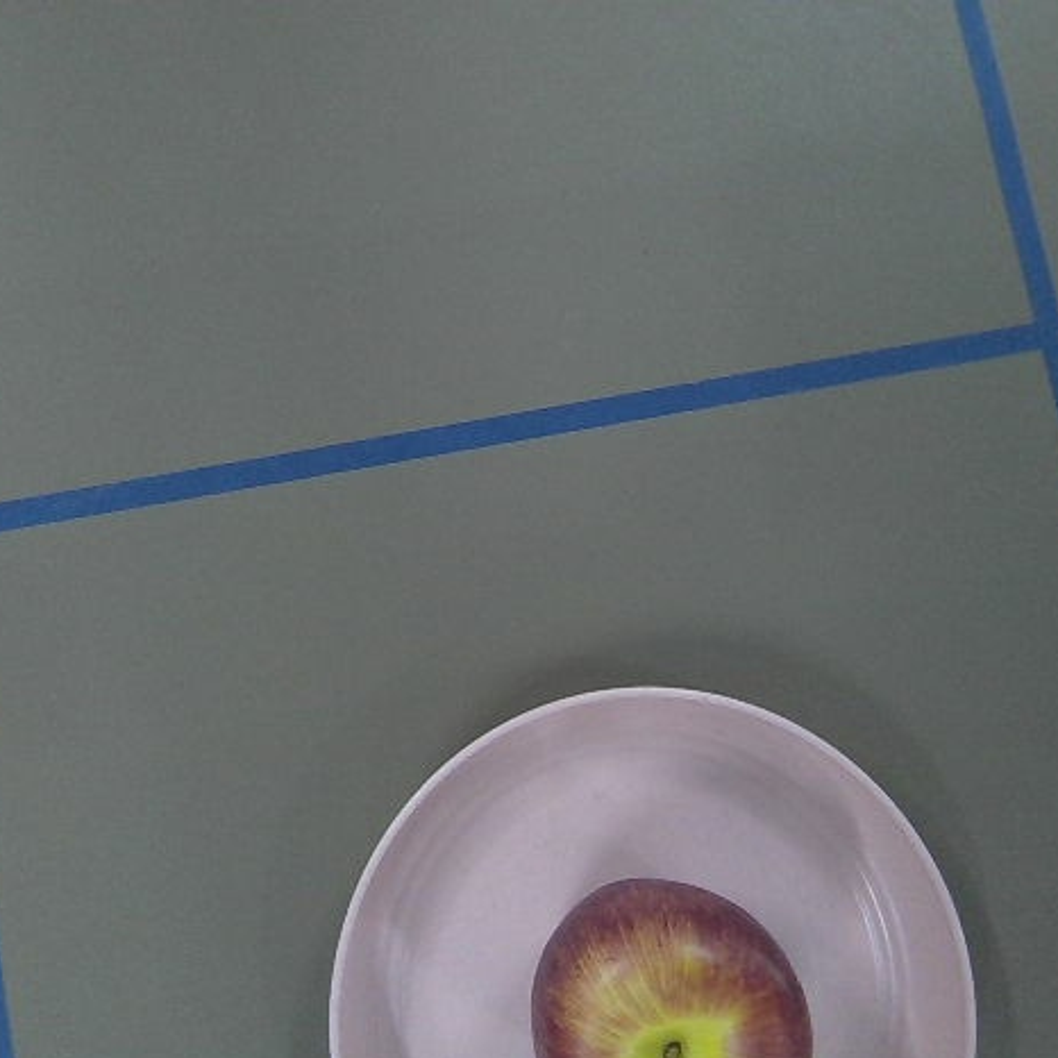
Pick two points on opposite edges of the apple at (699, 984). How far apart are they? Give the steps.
Physical span ≈ 7.3 cm
Edge pixels: (534, 984), (800, 984)
Span in pixels = 800 − 534 = 266 px
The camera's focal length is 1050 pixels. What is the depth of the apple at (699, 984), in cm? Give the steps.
Depth = focal length × physical span / span in pixels = 1050 × 7.3 / 266 = 28.8 cm
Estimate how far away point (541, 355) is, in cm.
37.5
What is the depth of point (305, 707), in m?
0.36
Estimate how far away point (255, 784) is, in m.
0.36
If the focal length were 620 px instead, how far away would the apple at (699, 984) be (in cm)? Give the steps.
Depth = focal length × physical span / span in pixels = 620 × 7.3 / 266 = 17.0 cm
